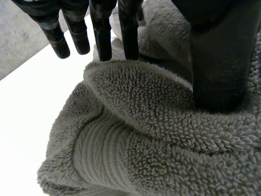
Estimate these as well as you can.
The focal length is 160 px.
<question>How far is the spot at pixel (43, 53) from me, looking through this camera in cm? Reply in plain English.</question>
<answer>Roughly 59.6 centimetres from the viewpoint.</answer>
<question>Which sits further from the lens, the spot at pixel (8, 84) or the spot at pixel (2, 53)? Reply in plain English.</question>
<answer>The spot at pixel (2, 53) is deeper.</answer>
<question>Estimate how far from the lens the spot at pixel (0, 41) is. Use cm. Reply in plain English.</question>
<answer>I'd estimate 55.9 centimetres.</answer>
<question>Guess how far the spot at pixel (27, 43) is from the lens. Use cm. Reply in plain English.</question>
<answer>63.4 centimetres or so.</answer>
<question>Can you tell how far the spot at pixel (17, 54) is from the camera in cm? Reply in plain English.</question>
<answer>Somewhere near 60.5 centimetres.</answer>
